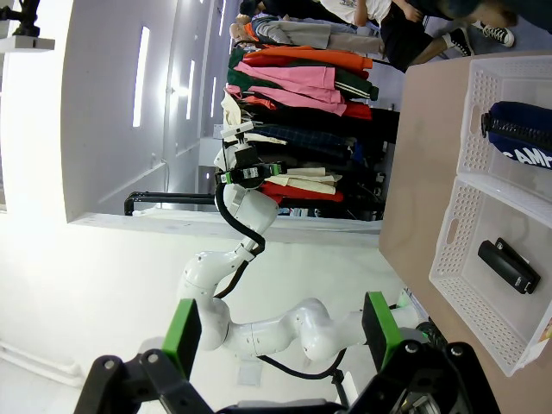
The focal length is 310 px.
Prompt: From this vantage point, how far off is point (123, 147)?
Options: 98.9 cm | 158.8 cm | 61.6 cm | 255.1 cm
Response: 255.1 cm

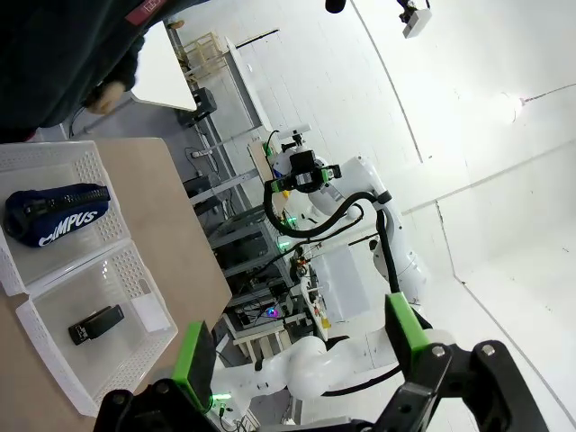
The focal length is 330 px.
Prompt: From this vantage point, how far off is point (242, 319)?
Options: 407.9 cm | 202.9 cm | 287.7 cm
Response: 287.7 cm

